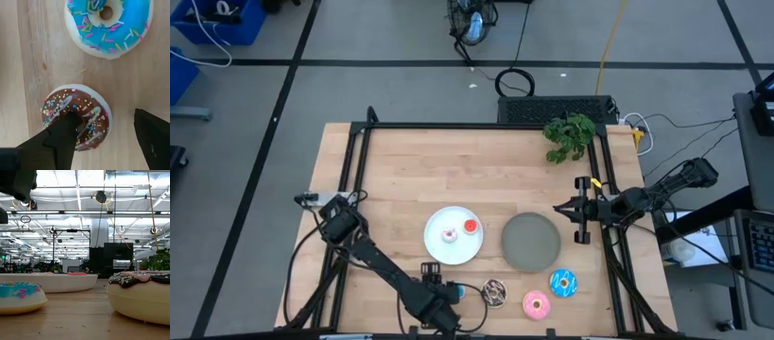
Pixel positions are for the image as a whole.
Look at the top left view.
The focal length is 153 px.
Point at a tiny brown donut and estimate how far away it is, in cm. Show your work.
Pixel: (85, 109)
Opposite edges: (49, 94), (106, 136)
Size in pixels = sqrt((106 - 49)^2 + (136 - 94)^2) = 71 px
Actual size: about 4.6 cm
Distance from the camera = focal length * actual size / size in pixels = 153 * 4.6 / 71 = 9.9 cm
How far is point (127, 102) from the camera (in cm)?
11.0
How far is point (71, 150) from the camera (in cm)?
8.5
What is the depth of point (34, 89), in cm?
12.0
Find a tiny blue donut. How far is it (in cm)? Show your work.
Pixel: (127, 23)
Opposite edges: (67, 29), (148, 29)
Size in pixels = 148 - 67 = 81 px
Actual size: about 4.5 cm
Distance from the camera = focal length * actual size / size in pixels = 153 * 4.5 / 81 = 8.5 cm
